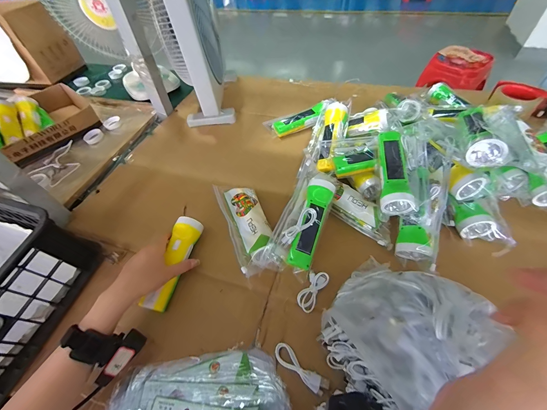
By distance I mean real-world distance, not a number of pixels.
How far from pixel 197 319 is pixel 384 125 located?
1.826 ft

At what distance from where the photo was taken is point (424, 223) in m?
0.415

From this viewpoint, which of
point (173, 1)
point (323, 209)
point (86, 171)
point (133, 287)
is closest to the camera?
point (133, 287)

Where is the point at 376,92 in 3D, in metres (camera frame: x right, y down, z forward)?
(0.314, -0.340, 0.763)

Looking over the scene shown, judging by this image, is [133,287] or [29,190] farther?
[29,190]

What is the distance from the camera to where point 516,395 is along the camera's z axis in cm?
10.9

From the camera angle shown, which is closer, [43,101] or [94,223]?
[94,223]

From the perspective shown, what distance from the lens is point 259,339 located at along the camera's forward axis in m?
0.392

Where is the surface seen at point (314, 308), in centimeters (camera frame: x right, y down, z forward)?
(6.8, 17.0, 41.3)

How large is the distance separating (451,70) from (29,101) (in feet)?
6.312

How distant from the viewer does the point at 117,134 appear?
2.534 feet

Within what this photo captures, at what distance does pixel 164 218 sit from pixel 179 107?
45.3cm

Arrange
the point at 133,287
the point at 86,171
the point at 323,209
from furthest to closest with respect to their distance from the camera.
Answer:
the point at 86,171
the point at 323,209
the point at 133,287

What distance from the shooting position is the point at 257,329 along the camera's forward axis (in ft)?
1.315

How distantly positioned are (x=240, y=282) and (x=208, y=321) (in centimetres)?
8.0

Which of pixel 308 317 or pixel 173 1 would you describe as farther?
pixel 173 1

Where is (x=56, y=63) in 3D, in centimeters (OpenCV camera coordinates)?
(-87.3, -56.9, 101.2)

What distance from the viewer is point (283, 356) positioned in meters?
0.375

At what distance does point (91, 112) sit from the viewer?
770mm

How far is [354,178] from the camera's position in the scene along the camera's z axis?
1.755 feet

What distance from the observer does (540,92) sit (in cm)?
65.0

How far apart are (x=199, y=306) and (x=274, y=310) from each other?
0.426ft

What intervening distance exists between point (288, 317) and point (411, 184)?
32.4 centimetres
